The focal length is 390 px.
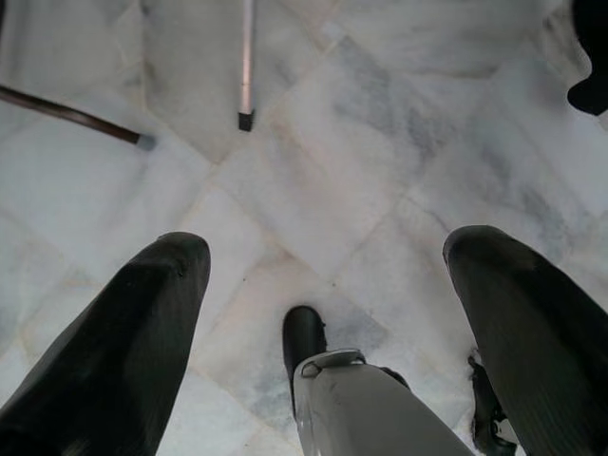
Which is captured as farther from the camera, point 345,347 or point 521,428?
point 345,347

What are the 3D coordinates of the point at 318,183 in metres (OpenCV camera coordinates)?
(0.021, -0.074, 0.658)

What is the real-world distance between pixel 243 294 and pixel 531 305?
59.7cm

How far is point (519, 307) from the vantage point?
0.234 feet

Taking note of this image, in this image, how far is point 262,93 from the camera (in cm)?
66.6

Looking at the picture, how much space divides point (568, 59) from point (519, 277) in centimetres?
82.6

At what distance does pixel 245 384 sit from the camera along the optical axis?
627 millimetres

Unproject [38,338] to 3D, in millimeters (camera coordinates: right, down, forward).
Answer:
(-444, 185, 636)

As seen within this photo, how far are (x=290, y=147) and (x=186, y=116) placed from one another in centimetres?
18.5

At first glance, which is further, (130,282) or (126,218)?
(126,218)

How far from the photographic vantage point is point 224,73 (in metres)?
0.67

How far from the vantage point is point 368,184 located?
0.66 metres

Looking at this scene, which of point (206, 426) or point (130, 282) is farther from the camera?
point (206, 426)

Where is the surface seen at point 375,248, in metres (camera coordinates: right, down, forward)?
(0.117, 0.036, 0.651)

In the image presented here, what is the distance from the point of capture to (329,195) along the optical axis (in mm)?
657

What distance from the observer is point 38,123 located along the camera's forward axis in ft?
2.16

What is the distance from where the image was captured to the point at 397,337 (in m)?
0.64

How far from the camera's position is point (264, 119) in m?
0.66

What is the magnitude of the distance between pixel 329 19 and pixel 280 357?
0.59 m

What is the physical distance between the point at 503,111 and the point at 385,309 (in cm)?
40.7

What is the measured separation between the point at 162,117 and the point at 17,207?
289mm
